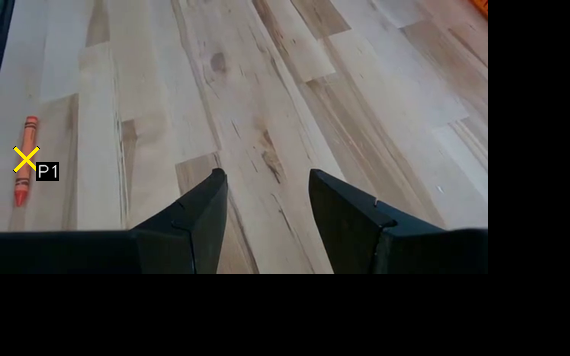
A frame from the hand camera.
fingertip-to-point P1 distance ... 24.9 centimeters
